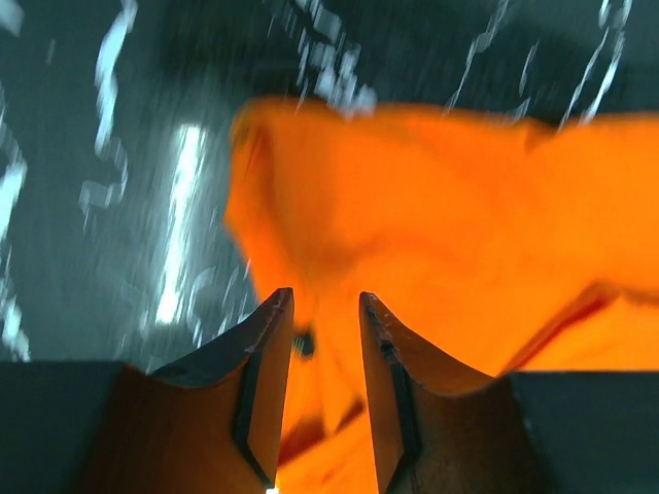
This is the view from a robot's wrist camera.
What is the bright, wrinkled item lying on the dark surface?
It is a piece of orange cloth, possibly a garment.
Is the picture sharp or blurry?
The picture is blurry, with the cloth and the surface under it looking soft and smeared.
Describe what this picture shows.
Two dark gripper fingers are held over a crumpled orange cloth on a dark, shiny surface with white marble-like veins.
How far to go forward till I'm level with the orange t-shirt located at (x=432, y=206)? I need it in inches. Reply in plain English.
2.0 inches or so.
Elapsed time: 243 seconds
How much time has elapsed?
The elapsed time is 243 seconds.
